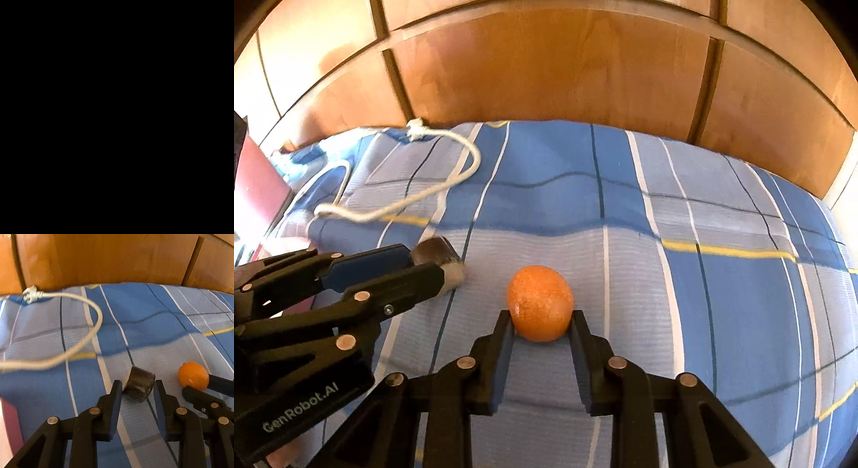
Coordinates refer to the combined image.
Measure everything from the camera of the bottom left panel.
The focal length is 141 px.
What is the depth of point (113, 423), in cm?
7.5
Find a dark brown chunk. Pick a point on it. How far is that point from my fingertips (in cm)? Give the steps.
Where the fingertips would meet: at (137, 383), depth ~ 13.1 cm
Dark brown chunk: at (139, 384), depth ~ 11.8 cm
Ahead = object depth - fingertip depth = 11.8 - 13.1 = -1.3 cm
Right of the fingertips ~ 0.2 cm
Down from the fingertips ~ -0.2 cm
Total distance = sqrt(ahead**2 + right**2 + down**2) = sqrt((-1.3)**2 + 0.2**2 + (-0.2)**2) = 1.3 cm
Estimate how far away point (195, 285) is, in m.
0.363
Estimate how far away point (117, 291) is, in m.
0.240
